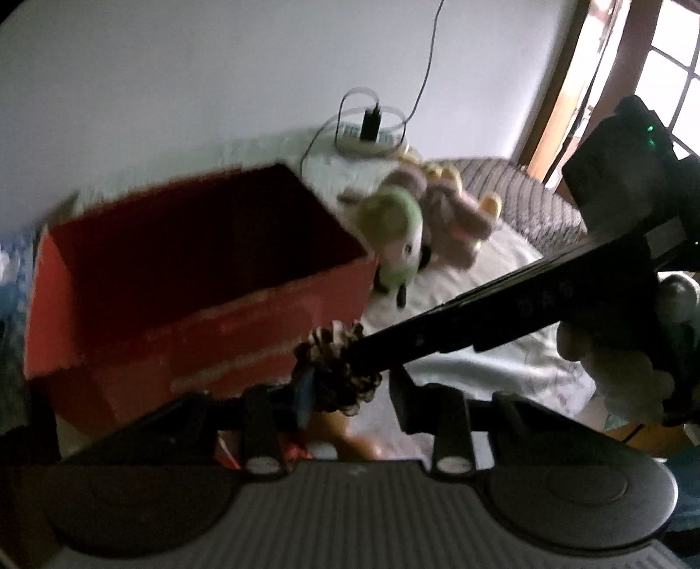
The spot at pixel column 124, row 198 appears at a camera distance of 26.1 centimetres.
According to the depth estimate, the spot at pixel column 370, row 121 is 63.6 centimetres from the camera.
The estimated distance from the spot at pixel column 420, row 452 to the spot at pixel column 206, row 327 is 22.1 centimetres.
